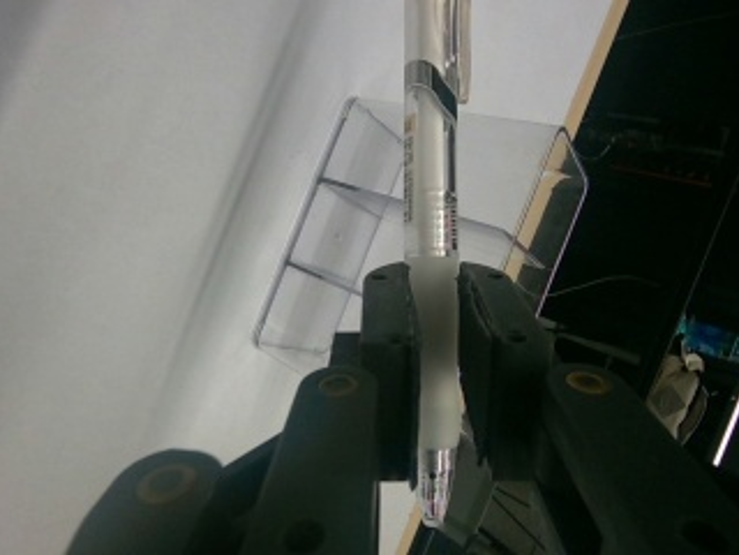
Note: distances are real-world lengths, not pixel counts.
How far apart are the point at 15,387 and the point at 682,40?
2.086 metres

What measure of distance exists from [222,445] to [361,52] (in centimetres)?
19.4

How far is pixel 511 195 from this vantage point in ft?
0.576

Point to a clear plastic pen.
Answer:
(433, 174)

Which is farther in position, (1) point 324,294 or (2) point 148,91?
(1) point 324,294

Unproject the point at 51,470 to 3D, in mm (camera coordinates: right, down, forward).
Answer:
(-111, 67, 178)

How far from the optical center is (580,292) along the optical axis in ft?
5.857

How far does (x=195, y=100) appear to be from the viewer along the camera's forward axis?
6.93 inches

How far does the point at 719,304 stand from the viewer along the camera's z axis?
1.650 meters

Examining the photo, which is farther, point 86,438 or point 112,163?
point 86,438

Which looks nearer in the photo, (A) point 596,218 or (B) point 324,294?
(B) point 324,294

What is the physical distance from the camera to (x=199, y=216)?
0.629ft

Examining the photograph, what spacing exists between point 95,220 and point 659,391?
4.736 feet

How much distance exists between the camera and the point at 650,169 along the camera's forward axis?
5.569 ft

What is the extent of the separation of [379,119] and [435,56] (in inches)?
6.61

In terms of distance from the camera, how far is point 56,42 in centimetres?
14.1

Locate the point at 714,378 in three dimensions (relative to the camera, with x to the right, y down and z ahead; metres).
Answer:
(1.068, 0.311, 1.505)

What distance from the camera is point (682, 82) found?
1.647 m
